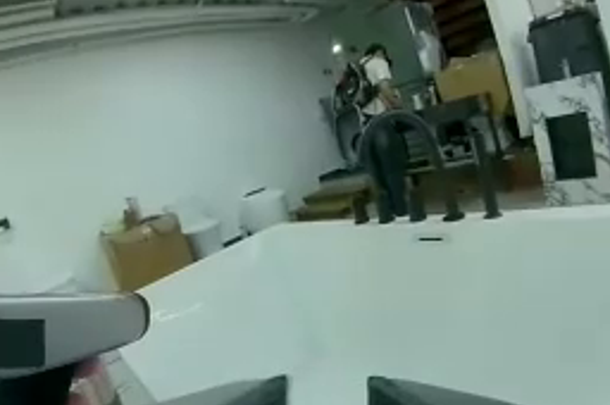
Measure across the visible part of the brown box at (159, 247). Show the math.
Actual span ≈ 63.1 cm
Edges: (111, 264), (188, 238)
Apparent span = √((188 - 111)² + (264 - 238)²) = 81 px
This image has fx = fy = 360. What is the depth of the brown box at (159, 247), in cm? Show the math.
Distance = focal length × actual span / apparent span = 360 × 63.1 / 81 = 280.4 cm
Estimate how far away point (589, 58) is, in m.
2.298
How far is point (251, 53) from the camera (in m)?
4.215
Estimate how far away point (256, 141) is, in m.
4.215
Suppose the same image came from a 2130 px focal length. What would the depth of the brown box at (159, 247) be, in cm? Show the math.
Distance = focal length × actual span / apparent span = 2130 × 63.1 / 81 = 1659.3 cm
